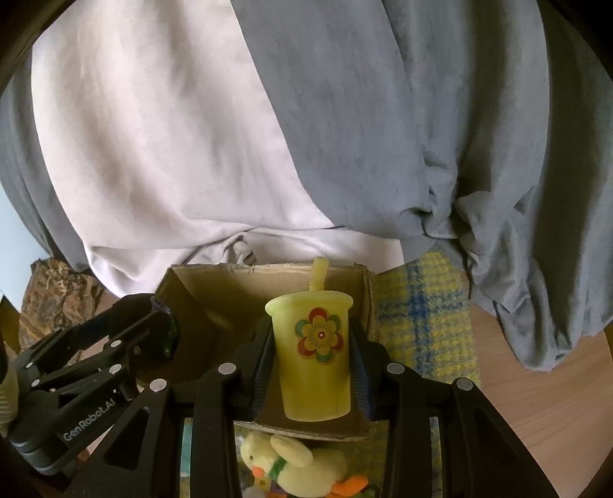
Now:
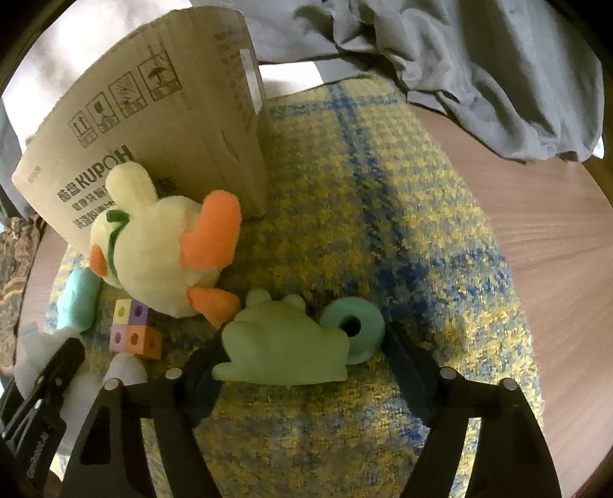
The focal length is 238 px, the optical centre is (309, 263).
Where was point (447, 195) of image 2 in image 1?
hidden
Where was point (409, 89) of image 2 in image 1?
[474, 284]
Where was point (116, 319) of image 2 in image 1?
[257, 487]
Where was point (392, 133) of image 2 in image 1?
[451, 361]
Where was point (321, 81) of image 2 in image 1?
[402, 262]
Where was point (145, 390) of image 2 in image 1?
on the gripper
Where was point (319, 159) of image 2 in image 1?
hidden
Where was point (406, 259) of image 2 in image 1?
[429, 469]
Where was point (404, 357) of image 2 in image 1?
on the gripper
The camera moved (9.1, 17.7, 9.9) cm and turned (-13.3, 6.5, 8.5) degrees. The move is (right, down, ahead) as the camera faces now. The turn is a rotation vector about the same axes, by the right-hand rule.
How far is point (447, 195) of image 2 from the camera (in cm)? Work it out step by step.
In image 1: hidden, so can't triangulate
Depth by eye ≈ 15.9 cm
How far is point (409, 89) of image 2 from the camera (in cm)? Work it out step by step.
In image 1: (474, 284)
Lens distortion: too large to triangulate
Depth by eye ≈ 26.2 cm
